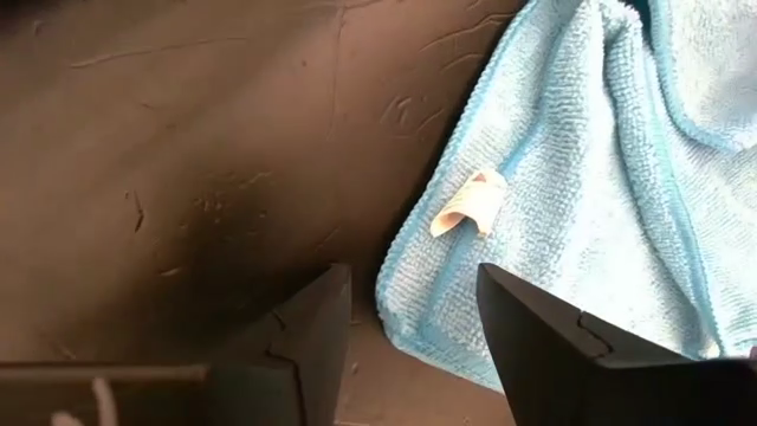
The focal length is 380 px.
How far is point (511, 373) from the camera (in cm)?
8.5
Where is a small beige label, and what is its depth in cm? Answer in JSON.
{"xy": [470, 204], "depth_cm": 11.3}
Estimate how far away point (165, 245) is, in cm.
9.7
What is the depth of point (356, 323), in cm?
11.8
